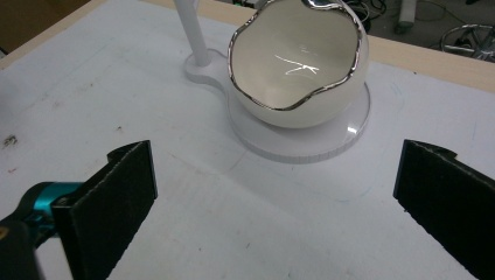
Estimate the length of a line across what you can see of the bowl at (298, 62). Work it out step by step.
Real size ≈ 12.9 cm
Edges: (228, 64), (368, 64)
Size in pixels = 368 - 228 = 140 px
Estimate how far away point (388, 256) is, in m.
0.212
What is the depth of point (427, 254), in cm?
20.9
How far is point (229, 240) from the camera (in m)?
0.235
